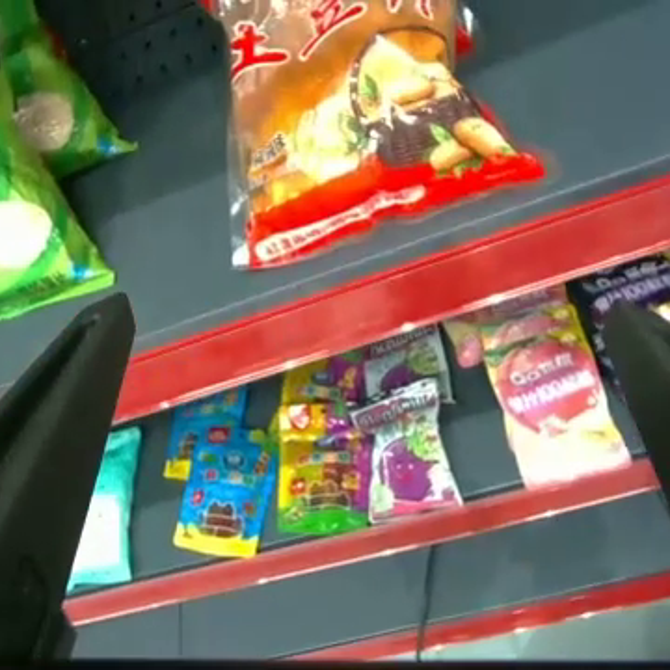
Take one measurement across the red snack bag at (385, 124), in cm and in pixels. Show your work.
Real span ≈ 15.2 cm
Edges: (231, 134), (487, 119)
Span in the image = √((487 - 231)² + (134 - 119)²) = 256 px
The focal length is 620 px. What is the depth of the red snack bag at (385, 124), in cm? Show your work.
Depth = focal length × real span / span in the image = 620 × 15.2 / 256 = 36.8 cm
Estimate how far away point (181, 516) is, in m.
0.735
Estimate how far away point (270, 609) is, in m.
1.060
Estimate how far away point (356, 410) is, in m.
0.745
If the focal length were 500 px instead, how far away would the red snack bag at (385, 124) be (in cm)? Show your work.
Depth = focal length × real span / span in the image = 500 × 15.2 / 256 = 29.7 cm
